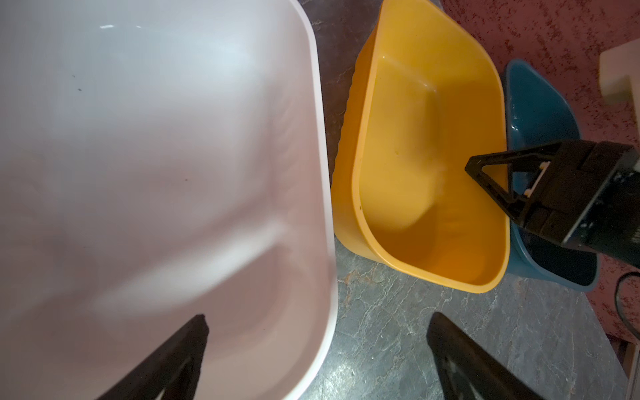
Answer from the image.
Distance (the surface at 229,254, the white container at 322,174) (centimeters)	8.9
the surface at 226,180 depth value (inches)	6.8
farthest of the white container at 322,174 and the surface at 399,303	surface at 399,303
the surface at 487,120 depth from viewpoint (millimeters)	243
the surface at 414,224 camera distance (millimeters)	239
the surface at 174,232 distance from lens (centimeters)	15.3
